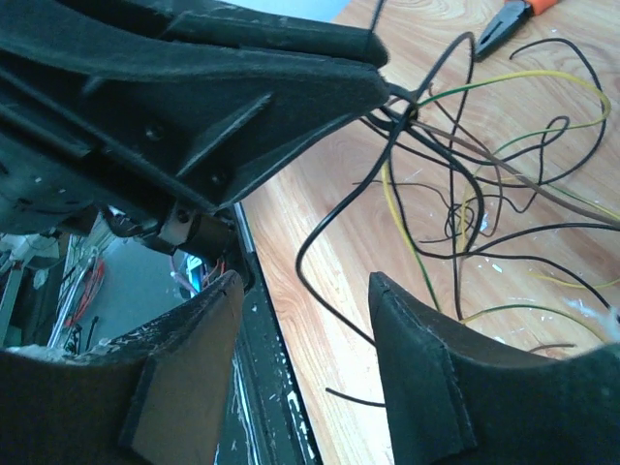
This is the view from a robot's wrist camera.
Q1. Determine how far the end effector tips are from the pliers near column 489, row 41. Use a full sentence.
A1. The gap from the gripper tips to the pliers near column 489, row 41 is around 36.9 centimeters.

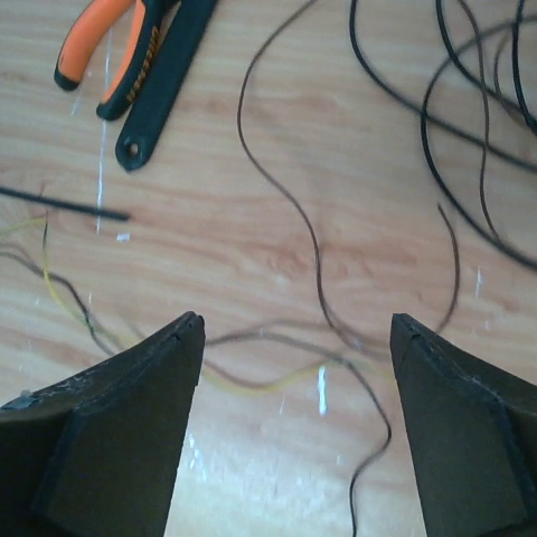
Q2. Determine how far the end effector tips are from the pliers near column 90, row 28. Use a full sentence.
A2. The gap from the gripper tips to the pliers near column 90, row 28 is around 23.6 centimeters.

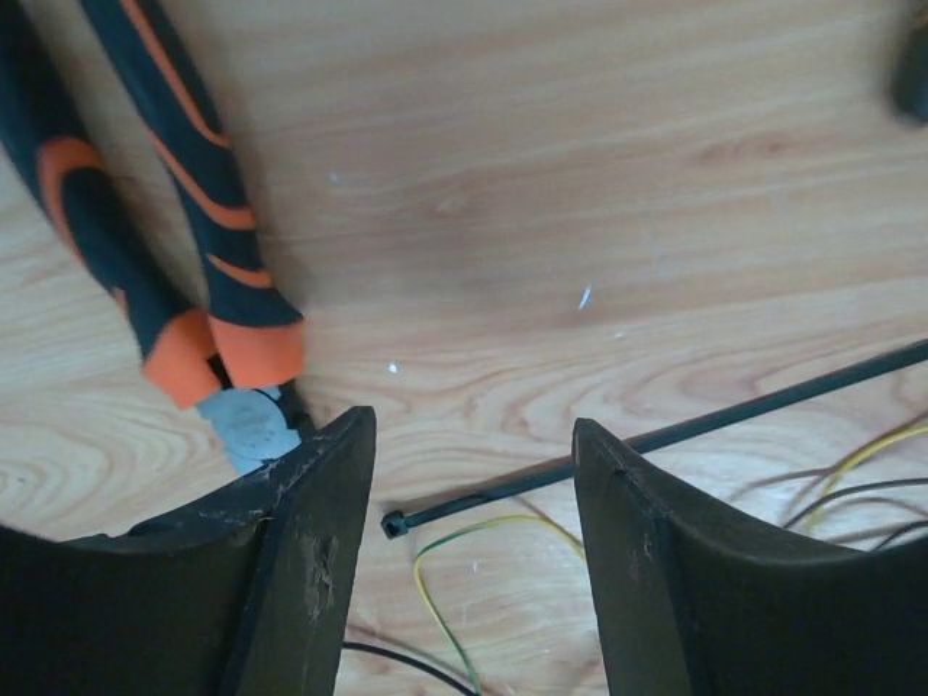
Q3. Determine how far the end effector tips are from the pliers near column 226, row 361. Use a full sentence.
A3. The gap from the gripper tips to the pliers near column 226, row 361 is around 7.6 centimeters.

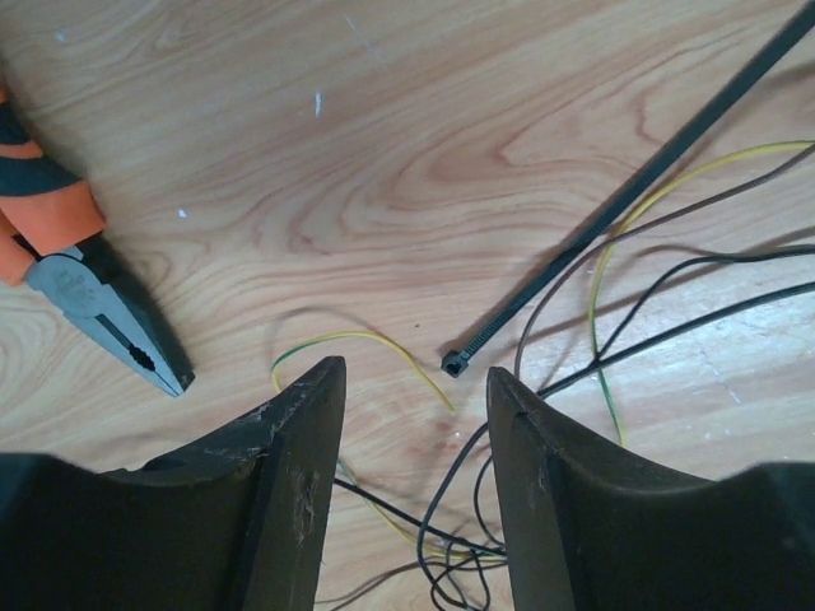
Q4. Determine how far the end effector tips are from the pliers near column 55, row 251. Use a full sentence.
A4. The gap from the gripper tips to the pliers near column 55, row 251 is around 12.8 centimeters.

